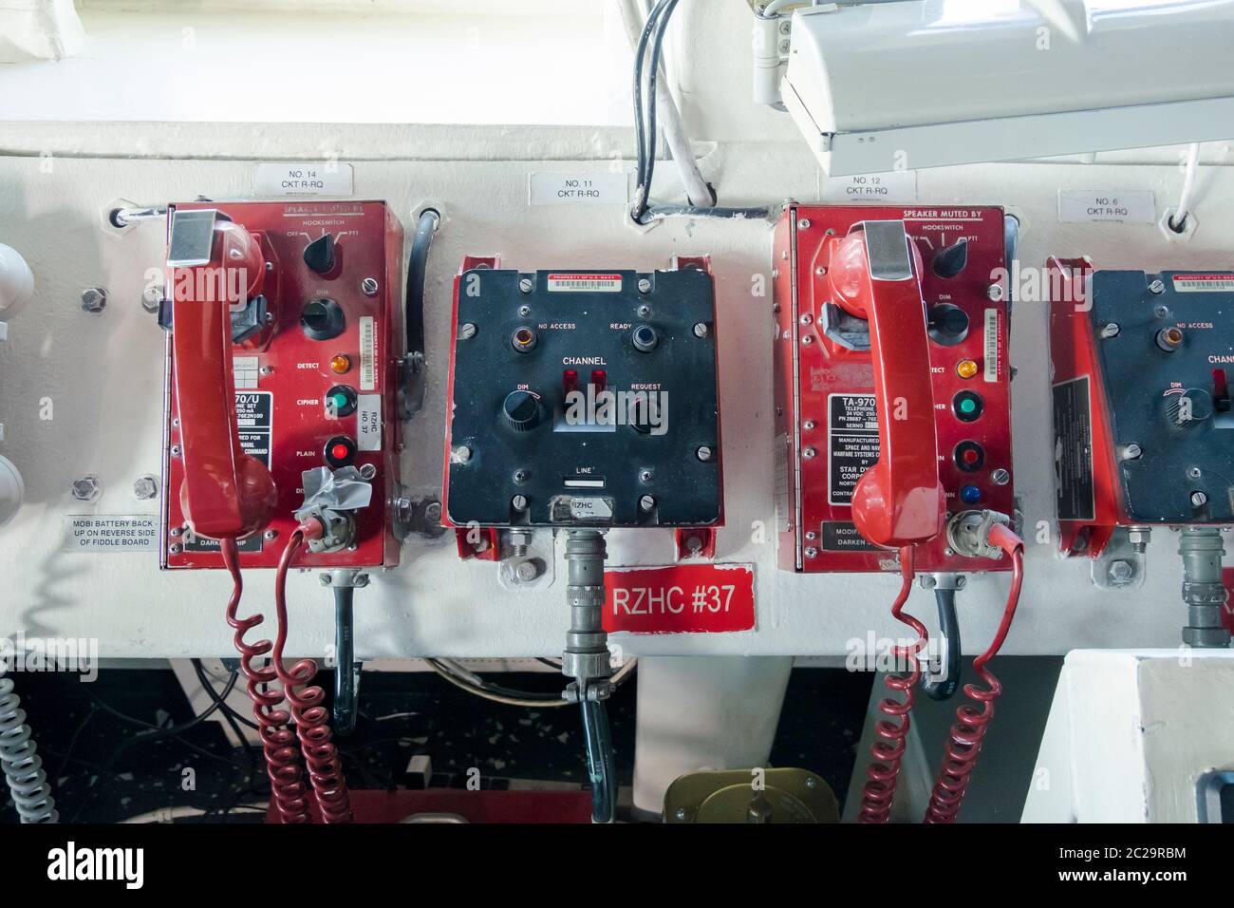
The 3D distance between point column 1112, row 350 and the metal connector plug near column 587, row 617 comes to 41.9 centimeters.
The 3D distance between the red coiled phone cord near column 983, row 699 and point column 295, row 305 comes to 55.3 centimeters.
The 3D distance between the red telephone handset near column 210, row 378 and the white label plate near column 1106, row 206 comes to 68.5 centimeters.
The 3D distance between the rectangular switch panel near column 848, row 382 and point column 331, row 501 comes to 37.0 centimeters.
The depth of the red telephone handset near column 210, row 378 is 60.3 centimeters.
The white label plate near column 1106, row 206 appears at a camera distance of 75.8 centimeters.
